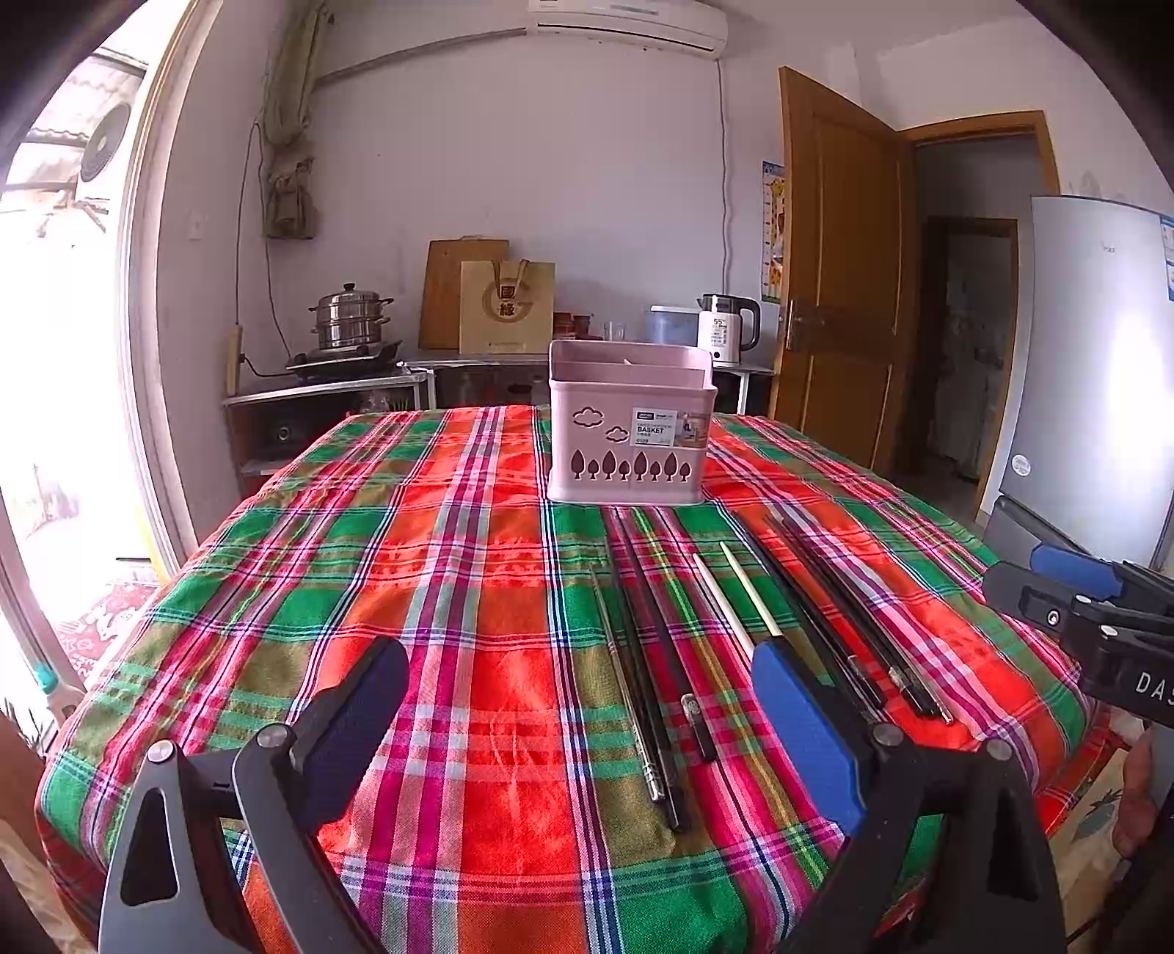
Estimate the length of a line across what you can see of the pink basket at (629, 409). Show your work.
Real size ≈ 13.9 cm
Opposite edges: (552, 421), (709, 424)
Size in the image = √((709 − 552)² + (424 − 421)²) = 157 px
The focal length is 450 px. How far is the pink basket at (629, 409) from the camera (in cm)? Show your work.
Depth = focal length × real size ÷ size in the image = 450 × 13.9 ÷ 157 = 39.8 cm
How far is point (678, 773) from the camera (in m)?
0.17
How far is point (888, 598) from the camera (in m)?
0.27
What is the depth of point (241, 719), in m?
0.16
